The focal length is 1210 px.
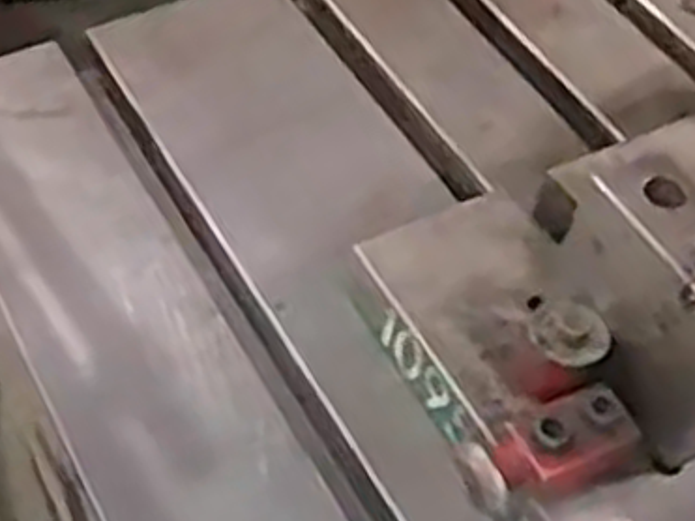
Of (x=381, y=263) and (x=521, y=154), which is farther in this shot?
(x=521, y=154)

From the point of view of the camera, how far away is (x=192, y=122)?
0.753 m

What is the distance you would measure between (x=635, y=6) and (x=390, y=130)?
0.217 metres

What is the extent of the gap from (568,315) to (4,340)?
0.334m

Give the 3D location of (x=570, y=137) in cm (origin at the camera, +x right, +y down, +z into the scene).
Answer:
(13.9, -7.8, 79.2)

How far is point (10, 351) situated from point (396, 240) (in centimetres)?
24.3

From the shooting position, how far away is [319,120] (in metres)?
0.765

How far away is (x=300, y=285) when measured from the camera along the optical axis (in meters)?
0.720

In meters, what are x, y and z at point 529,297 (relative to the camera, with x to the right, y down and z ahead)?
(0.095, 0.019, 0.671)

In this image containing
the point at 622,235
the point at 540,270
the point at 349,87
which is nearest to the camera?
the point at 622,235

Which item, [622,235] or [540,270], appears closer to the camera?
[622,235]

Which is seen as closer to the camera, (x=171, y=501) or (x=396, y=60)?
(x=171, y=501)

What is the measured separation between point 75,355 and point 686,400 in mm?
312

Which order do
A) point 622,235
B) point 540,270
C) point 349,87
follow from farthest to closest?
point 349,87 > point 540,270 > point 622,235

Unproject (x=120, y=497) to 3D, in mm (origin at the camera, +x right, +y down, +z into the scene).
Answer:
(-118, 124, 628)

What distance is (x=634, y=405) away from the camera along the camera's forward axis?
61.9 centimetres

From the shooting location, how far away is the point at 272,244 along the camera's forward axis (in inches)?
28.73

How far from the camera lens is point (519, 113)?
808mm

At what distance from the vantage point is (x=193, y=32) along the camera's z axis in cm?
80.1

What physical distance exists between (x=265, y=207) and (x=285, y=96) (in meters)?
0.082

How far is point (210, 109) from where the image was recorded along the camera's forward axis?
76.3 centimetres

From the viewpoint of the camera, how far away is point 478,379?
0.654m

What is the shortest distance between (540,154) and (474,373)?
198 millimetres
